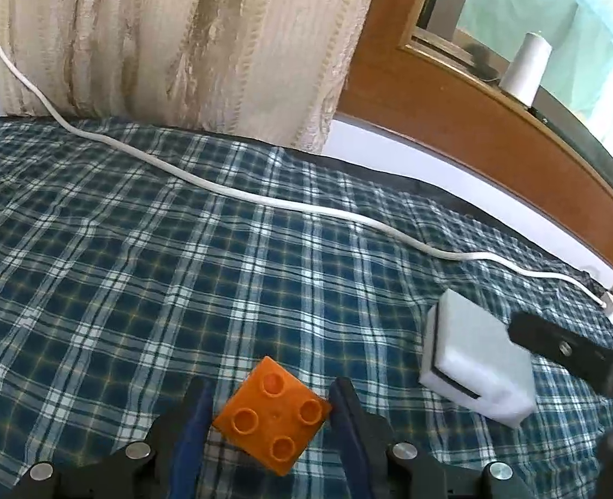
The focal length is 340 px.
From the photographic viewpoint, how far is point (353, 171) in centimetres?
37.7

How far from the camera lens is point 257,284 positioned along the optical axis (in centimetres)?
19.7

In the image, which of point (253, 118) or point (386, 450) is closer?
point (386, 450)

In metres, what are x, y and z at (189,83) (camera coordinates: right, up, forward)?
(-0.119, 0.184, 0.317)

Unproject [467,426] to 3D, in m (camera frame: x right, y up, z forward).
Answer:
(0.099, -0.099, 0.162)

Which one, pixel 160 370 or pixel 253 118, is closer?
pixel 160 370

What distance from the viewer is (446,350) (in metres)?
0.16

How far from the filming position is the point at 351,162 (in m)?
0.39

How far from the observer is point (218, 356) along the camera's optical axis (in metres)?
0.15

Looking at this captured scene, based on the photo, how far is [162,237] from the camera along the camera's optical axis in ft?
0.67

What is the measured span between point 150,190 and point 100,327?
0.428 feet

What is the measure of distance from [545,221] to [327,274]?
0.44 metres

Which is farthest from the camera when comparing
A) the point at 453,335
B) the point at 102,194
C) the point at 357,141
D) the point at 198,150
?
the point at 357,141

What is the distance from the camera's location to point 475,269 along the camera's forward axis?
30.4 cm

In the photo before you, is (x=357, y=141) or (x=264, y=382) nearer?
(x=264, y=382)

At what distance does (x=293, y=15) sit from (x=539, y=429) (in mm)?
387

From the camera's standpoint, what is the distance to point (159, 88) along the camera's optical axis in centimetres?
30.6

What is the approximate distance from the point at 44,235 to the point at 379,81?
353 millimetres

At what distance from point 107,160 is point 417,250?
11.23 inches

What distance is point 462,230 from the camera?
0.36 m

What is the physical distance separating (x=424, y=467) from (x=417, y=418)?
0.10 m

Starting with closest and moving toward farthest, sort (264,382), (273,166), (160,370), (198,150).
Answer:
(264,382)
(160,370)
(198,150)
(273,166)

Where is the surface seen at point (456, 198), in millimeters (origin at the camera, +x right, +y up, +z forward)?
(203, 74, 420)
